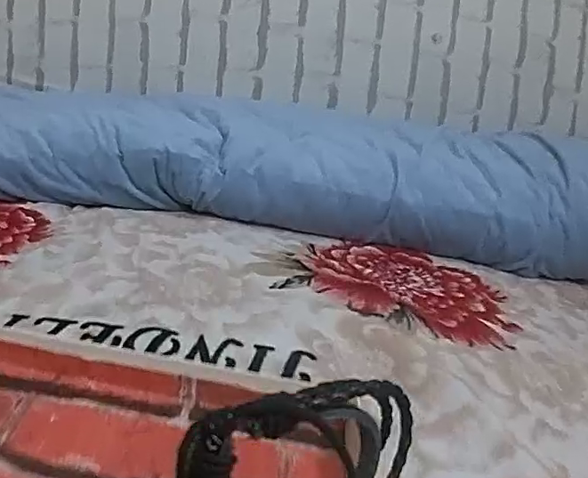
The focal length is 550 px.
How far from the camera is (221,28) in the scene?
111.0 centimetres

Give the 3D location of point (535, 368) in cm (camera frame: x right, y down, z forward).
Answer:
(25.3, 11.9, 51.5)

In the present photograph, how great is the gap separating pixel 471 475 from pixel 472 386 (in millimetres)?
120

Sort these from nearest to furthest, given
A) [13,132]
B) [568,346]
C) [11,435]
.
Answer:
1. [11,435]
2. [568,346]
3. [13,132]

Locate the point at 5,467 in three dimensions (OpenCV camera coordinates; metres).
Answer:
(-0.173, 0.135, 0.277)

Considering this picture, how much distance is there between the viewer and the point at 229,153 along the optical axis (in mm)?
779

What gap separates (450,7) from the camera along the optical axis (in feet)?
3.602

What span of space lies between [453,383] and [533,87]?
3.125 feet

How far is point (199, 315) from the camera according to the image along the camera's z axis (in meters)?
0.501

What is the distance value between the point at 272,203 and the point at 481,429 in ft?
1.491

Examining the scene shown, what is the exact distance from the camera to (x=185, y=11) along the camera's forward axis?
1.095m

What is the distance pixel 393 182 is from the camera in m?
0.778

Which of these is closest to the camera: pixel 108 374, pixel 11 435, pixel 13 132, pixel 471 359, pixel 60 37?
pixel 11 435

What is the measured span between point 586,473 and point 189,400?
0.323m

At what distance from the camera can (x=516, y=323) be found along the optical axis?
0.615 meters

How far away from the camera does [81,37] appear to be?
1101mm

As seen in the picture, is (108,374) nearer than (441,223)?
Yes

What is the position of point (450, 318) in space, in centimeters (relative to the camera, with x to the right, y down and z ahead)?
(17.5, 8.1, 59.0)

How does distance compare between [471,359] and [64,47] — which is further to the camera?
[64,47]

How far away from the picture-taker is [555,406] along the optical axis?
0.450 metres

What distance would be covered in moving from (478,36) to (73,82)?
89.5 cm

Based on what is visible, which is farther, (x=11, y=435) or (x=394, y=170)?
(x=394, y=170)

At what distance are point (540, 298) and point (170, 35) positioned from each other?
0.880m
